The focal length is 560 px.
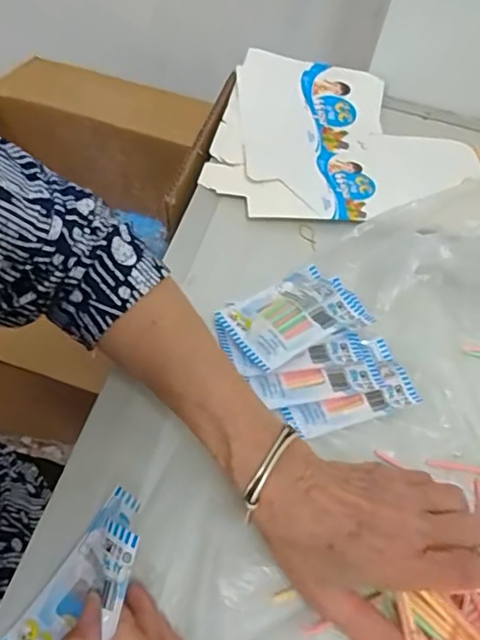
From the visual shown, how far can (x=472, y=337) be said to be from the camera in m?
0.491

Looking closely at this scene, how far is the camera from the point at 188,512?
0.363 metres

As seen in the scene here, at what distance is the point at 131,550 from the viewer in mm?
273

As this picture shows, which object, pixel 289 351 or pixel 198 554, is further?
pixel 289 351

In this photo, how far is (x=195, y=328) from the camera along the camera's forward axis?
35.4cm

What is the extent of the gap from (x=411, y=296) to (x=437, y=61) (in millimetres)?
427

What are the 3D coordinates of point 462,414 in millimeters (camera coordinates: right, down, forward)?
(168, 72, 424)

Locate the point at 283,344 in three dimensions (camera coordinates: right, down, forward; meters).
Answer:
(0.033, 0.019, 0.420)

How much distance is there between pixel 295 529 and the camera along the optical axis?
29.9 cm

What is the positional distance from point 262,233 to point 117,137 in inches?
14.15

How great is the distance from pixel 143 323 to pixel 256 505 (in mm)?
125

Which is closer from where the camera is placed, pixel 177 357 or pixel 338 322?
pixel 177 357

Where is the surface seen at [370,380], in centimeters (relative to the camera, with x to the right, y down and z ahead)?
(9.8, 4.6, 42.3)

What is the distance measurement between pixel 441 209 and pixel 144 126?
0.470m

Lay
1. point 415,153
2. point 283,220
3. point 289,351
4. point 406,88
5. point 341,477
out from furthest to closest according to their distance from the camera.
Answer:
point 406,88
point 415,153
point 283,220
point 289,351
point 341,477

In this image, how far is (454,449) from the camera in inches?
16.19

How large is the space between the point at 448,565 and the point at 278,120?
48.3 cm

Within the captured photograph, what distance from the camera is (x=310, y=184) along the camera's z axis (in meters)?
0.556

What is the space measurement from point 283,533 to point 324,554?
0.081 ft

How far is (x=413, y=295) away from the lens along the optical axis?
19.01 inches

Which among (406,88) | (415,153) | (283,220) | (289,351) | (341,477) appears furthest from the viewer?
(406,88)

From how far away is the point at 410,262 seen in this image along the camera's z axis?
1.504ft

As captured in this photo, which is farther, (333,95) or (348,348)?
(333,95)
